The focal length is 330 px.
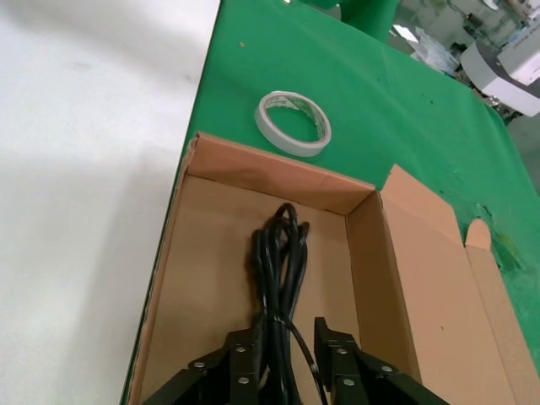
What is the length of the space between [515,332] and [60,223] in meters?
0.459

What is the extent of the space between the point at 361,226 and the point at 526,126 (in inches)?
130.49

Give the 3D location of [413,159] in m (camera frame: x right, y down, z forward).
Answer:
(0.199, -0.063, 0.465)

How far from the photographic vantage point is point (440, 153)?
0.510 m

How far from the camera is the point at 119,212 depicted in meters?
0.251

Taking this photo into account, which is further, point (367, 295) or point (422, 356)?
point (367, 295)

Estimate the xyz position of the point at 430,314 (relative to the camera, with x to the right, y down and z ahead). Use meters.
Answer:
(0.134, 0.092, 0.276)

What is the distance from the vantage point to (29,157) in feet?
0.797

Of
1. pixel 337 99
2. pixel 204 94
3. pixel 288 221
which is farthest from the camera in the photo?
pixel 337 99

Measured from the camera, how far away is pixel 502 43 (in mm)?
3766

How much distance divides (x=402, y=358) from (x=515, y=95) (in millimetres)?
3009

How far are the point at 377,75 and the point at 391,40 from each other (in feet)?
7.531

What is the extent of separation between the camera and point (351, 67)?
532mm

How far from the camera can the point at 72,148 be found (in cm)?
26.1

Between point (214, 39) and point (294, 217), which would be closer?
point (294, 217)

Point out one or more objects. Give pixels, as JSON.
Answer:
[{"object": "cord", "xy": [278, 253]}]

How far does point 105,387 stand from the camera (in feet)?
0.628

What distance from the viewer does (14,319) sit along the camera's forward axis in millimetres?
190
